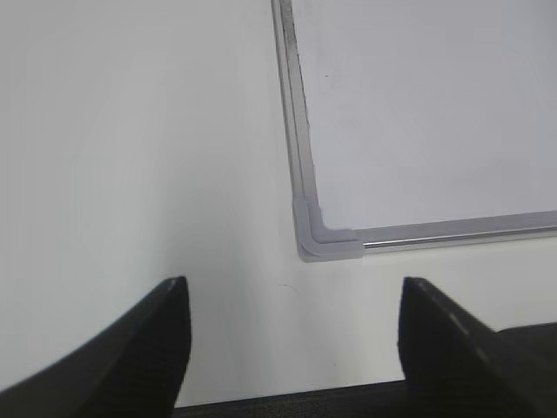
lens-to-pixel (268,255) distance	13.0in
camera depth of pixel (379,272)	12.6in
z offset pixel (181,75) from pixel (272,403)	4.5in
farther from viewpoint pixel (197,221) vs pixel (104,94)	Pixel (104,94)
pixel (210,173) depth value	14.2in
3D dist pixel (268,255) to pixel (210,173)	3.4in
